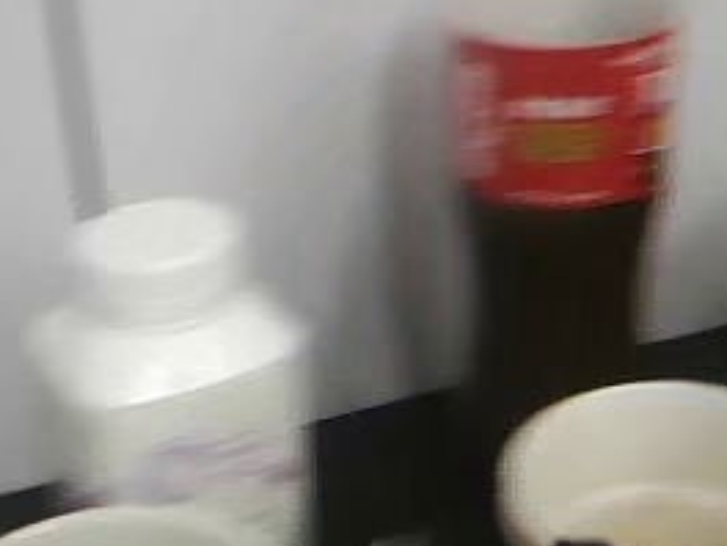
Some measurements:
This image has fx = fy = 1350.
[INFO] depth of point column 221, row 202: 416 mm
[INFO] depth reading for point column 232, row 343: 325 mm
[INFO] farther one between point column 213, row 108 and point column 262, row 312: point column 213, row 108
[INFO] point column 549, row 39 depth estimate: 325 mm
[INFO] distance from camera to point column 563, row 199: 338 mm
[INFO] est. distance point column 221, row 202 to point column 213, row 108: 30 mm
